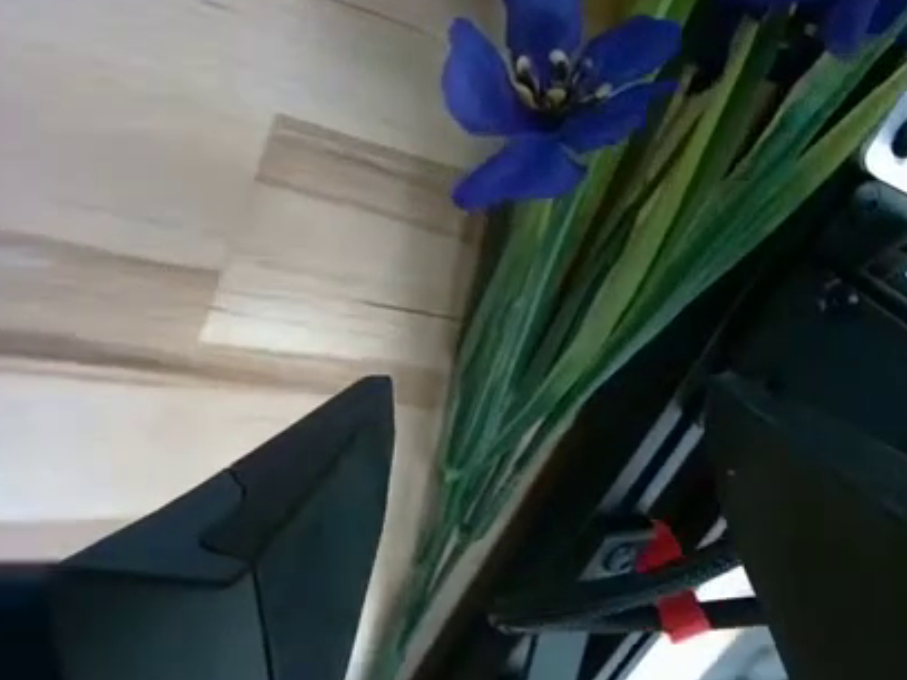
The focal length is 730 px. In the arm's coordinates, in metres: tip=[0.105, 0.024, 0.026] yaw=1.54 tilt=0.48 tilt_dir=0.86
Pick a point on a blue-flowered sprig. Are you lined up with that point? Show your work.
Blue-flowered sprig: pixel (564, 99)
Where the gripper would land: (495, 294)
Error right in the picture ≈ 0.010 m
Error up in the picture ≈ 0.038 m
Picture right, in the arm's axes = (cos(yaw), sin(yaw)) = (cos(1.54), sin(1.54)) = (0.031, 1.000)
Picture up, in the arm's axes = (-sin(yaw), cos(yaw)) = (-1.000, 0.031)
Move = error right * picture right + error up * picture up = 0.010 * (0.031, 1.000) + 0.038 * (-1.000, 0.031) = (-0.038, 0.011) m
New position = tip + move = (0.105, 0.024) + (-0.038, 0.011) = (0.067, 0.035) m
Length of the move = sqrt((-0.038)^2 + 0.011^2) = 0.040 m
Lined up (within 0.02 m)? 0.040 >= 0.02, so no
